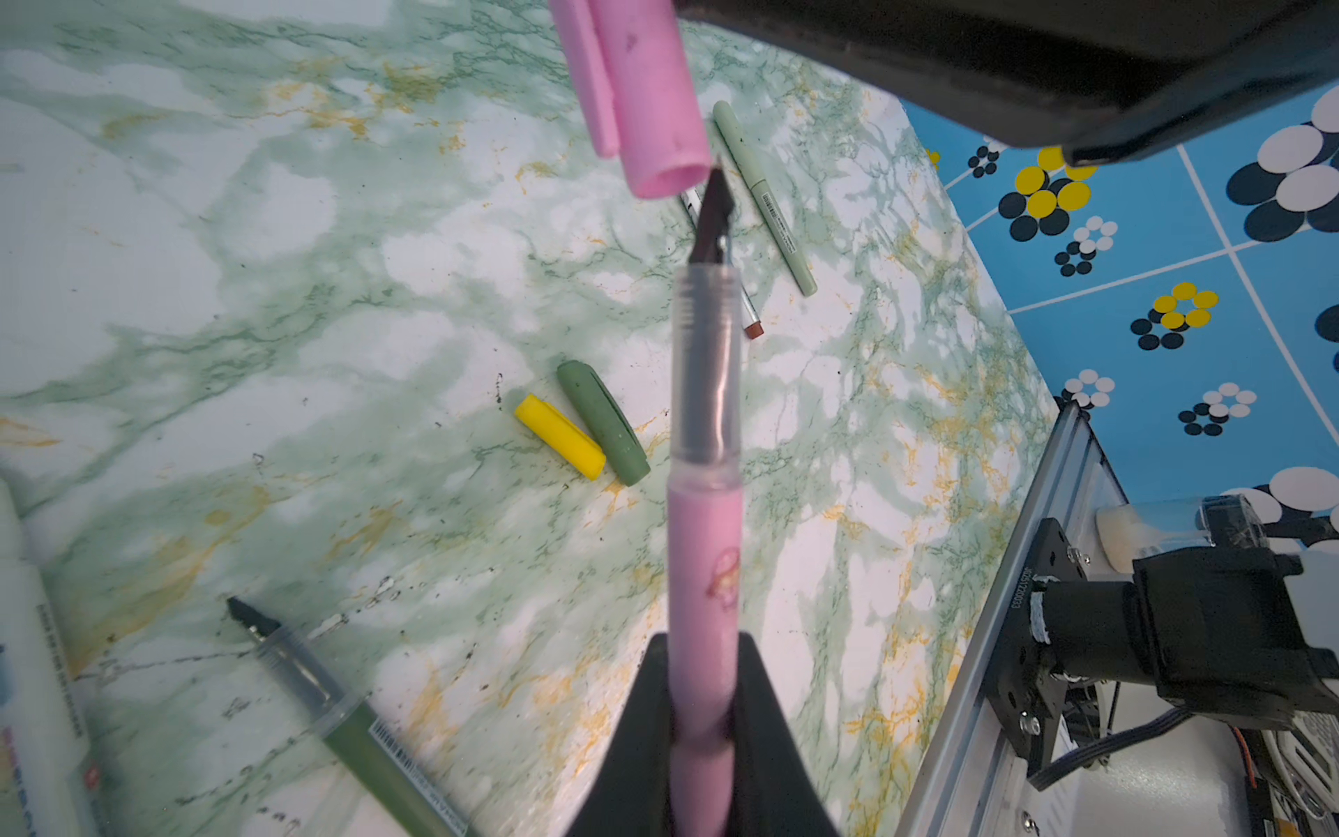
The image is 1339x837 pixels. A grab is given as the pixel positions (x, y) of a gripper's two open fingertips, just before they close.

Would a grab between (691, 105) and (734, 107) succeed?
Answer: No

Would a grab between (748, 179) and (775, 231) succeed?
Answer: No

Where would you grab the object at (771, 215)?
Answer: [[739, 216], [783, 198]]

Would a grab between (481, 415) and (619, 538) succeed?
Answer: No

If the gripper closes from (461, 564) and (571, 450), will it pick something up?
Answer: No

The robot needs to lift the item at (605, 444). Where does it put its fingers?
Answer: [[545, 485], [628, 391]]

